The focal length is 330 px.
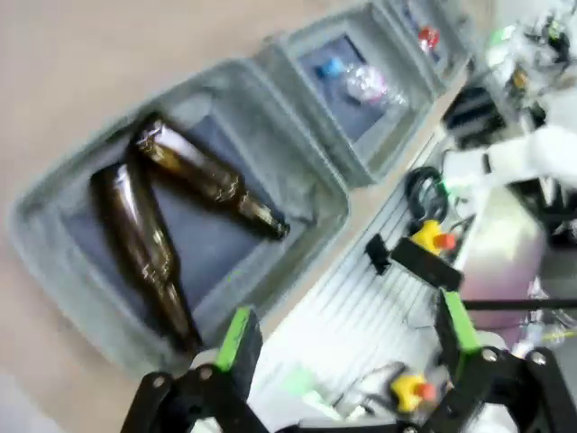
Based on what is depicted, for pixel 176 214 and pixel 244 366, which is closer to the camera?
pixel 244 366

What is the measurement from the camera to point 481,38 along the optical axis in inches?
45.97

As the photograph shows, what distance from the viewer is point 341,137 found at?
0.359 meters

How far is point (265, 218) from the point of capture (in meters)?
0.356

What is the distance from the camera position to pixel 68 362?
250 millimetres

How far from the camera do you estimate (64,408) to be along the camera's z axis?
236 millimetres

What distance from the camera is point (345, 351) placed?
2.068 ft

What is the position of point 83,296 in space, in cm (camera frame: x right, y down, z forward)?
(-17.7, 6.5, 23.8)

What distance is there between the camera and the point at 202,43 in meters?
0.376

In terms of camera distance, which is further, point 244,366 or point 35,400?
point 35,400

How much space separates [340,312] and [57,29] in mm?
669

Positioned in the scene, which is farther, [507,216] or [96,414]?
[507,216]

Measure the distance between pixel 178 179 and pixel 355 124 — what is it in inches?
12.19

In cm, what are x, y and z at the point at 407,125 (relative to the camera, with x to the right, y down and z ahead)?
(19.4, -15.6, 49.6)

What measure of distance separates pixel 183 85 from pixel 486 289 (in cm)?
93.0

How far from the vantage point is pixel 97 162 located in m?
0.273

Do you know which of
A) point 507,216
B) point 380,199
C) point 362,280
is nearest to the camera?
point 380,199

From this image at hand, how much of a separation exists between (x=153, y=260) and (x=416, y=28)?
31.39 inches

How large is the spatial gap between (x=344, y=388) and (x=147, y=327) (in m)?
0.479

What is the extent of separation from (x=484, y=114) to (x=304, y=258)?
189.9 centimetres

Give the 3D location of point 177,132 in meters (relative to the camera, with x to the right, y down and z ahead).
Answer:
(-0.104, -0.083, 0.286)

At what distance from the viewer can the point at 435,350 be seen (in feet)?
2.694

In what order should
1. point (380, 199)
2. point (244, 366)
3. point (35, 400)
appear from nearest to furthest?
point (244, 366) → point (35, 400) → point (380, 199)
